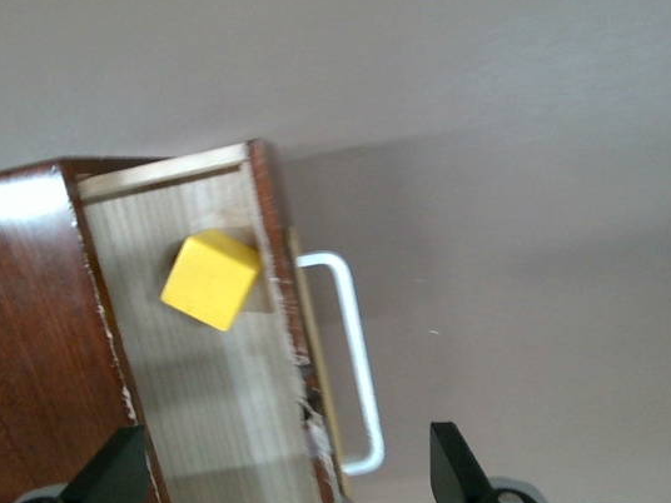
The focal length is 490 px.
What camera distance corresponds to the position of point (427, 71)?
44.0cm

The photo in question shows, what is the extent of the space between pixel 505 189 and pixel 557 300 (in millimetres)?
121

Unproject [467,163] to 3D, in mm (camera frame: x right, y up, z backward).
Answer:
(122, 82, -453)

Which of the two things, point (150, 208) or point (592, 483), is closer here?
point (150, 208)

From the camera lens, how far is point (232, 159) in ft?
0.957

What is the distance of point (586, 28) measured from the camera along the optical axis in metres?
0.424

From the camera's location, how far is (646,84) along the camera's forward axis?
0.429m

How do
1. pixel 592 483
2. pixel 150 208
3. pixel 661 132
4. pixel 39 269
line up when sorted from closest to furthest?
pixel 39 269 < pixel 150 208 < pixel 661 132 < pixel 592 483

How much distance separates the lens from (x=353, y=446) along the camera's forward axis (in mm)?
517

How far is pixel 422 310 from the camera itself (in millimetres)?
483

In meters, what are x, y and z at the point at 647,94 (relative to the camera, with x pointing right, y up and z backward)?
(0.273, 0.138, -0.431)

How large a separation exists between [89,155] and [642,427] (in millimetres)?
619

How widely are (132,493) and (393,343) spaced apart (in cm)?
37.5

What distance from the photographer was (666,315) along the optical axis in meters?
0.466

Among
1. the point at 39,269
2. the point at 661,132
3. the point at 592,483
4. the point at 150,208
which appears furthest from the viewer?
the point at 592,483

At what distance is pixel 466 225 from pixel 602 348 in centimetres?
18.2

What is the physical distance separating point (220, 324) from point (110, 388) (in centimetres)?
7.7

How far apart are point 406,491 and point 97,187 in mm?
439

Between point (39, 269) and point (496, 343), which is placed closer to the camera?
point (39, 269)

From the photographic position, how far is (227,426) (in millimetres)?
355

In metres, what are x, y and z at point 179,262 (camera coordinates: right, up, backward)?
(-0.097, -0.007, -0.298)

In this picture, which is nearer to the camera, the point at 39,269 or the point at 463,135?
the point at 39,269

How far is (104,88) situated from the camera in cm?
46.3
